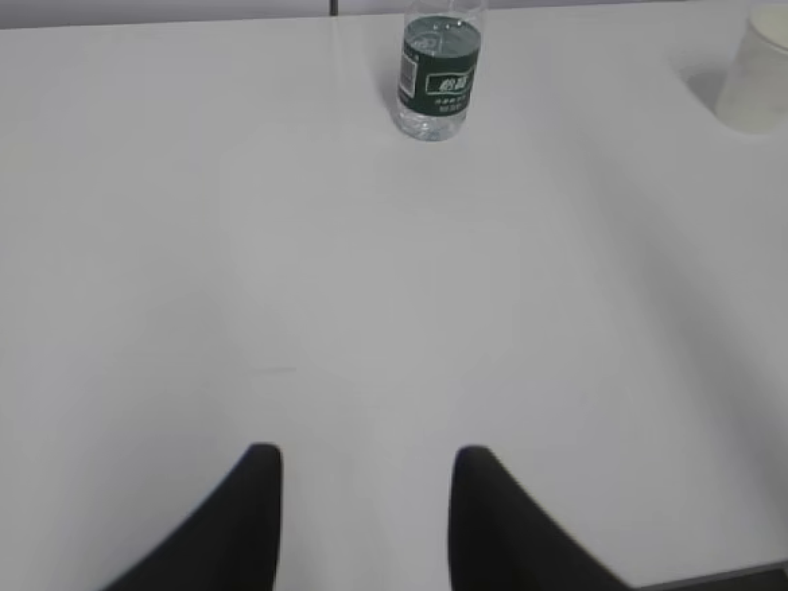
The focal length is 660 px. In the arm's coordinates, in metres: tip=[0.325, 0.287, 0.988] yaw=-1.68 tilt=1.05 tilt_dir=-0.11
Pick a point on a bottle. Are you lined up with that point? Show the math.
Bottle: pixel (438, 74)
Where the gripper would land if it went straight down: below the image
Offset right in the image ~ 0.054 m
Offset up in the image ~ 0.407 m
Image right, in the arm's axes = (cos(yaw), sin(yaw)) = (cos(-1.68), sin(-1.68)) = (-0.109, -0.994)
Image up, in the arm's axes = (-sin(yaw), cos(yaw)) = (0.994, -0.109)
Move = offset right * image right + offset up * image up = 0.054 * (-0.109, -0.994) + 0.407 * (0.994, -0.109) = (0.399, -0.098) m
Goal = tip + move = (0.325, 0.287) + (0.399, -0.098) = (0.724, 0.189) m
Distance to move = sqrt(0.399**2 + (-0.098)**2) = 0.411 m
Lined up (within 0.02 m)? 0.411 >= 0.02, so no
